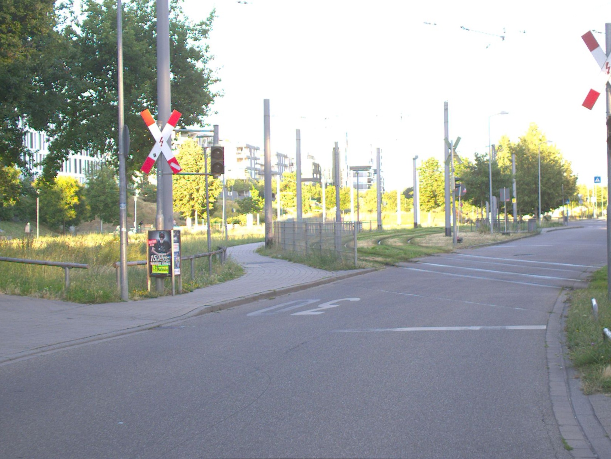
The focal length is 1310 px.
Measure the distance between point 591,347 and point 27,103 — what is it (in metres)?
23.8

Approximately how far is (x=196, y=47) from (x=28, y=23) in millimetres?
13338

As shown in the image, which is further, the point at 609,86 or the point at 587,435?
the point at 609,86

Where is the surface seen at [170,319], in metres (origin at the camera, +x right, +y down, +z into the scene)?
(-2.25, 1.49, 21.70)

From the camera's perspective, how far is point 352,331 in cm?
1890

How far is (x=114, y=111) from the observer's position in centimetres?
4600

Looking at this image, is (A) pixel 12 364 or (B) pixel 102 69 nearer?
(A) pixel 12 364

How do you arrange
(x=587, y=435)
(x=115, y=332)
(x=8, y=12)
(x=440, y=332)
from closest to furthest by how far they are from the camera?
(x=587, y=435) < (x=440, y=332) < (x=115, y=332) < (x=8, y=12)

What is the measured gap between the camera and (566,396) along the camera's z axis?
11.5m

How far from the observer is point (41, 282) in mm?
26269

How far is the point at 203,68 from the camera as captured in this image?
48355mm

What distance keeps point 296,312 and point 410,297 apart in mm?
4110

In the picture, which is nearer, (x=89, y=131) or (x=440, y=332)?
(x=440, y=332)

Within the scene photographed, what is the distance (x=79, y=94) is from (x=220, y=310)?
26.7 m

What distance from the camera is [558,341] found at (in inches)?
646

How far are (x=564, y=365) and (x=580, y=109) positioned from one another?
7.64 metres

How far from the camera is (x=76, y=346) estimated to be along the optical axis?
17.3 metres

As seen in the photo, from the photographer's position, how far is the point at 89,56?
42805 millimetres

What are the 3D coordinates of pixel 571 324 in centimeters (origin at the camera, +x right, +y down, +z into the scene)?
(383, 135, 1888)

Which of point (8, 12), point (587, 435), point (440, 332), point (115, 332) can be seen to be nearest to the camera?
point (587, 435)

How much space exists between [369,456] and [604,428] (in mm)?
2065

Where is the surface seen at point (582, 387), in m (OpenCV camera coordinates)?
(2.51, 1.42, 11.88)

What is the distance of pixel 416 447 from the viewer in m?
9.03
